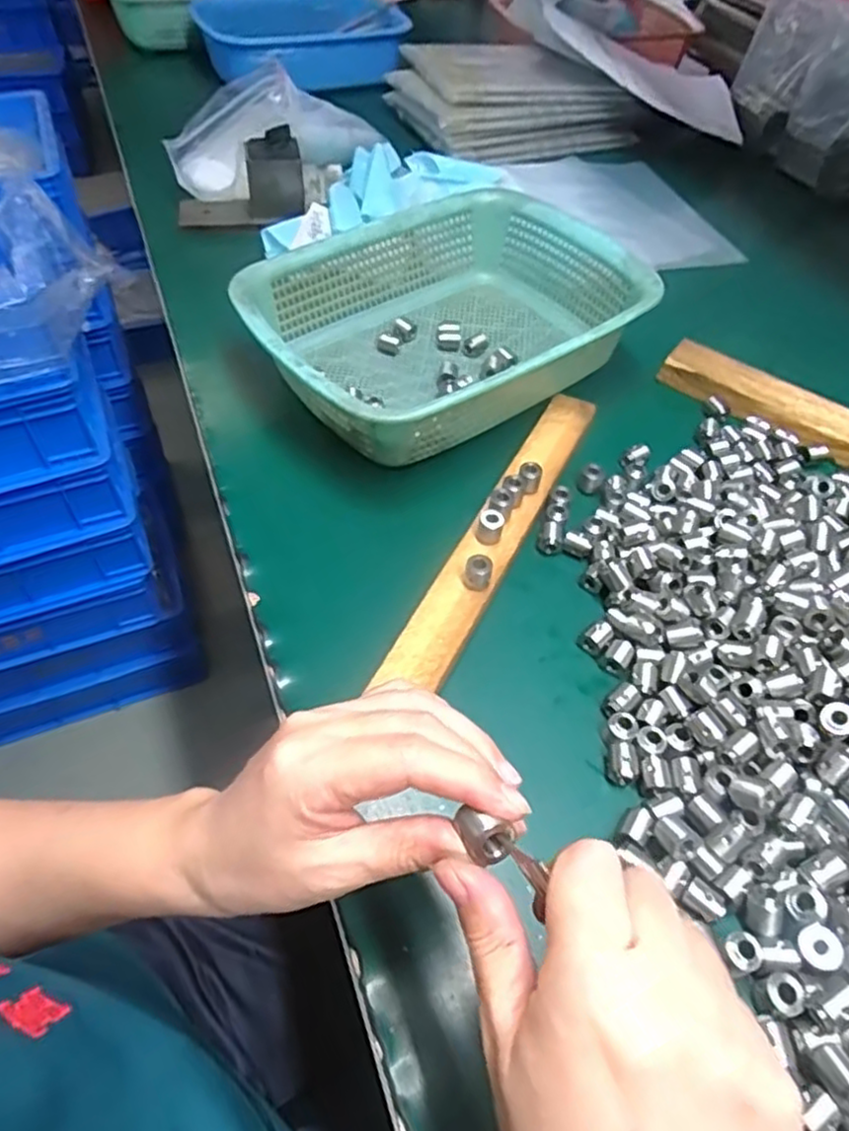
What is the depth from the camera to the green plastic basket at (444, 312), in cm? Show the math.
Edges: (291, 391), (648, 265)
Physical size across the line of sight ≈ 30.5 cm
Size in the image = √((648 - 291)² + (391 - 265)²) = 379 px
Focal length ≈ 690 px
Depth = focal length · physical size / size in the image = 690 · 30.5 / 379 = 55.5 cm
